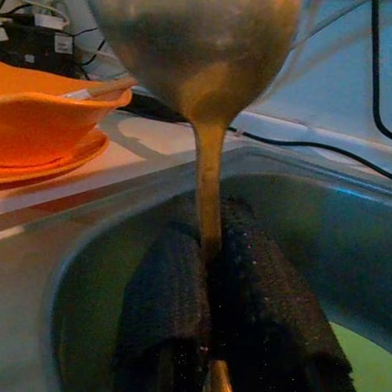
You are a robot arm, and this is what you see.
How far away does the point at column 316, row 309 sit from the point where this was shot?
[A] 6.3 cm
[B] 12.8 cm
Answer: A
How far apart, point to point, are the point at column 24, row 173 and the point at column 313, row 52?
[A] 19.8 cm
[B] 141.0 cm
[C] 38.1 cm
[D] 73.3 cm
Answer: C
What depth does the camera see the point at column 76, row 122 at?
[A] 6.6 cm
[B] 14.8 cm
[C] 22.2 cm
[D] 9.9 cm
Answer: C
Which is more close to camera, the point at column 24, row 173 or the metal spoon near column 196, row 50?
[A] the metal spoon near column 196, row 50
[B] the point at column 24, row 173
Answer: A
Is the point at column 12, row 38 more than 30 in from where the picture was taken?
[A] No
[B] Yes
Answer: A
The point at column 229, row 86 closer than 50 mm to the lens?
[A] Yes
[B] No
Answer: B
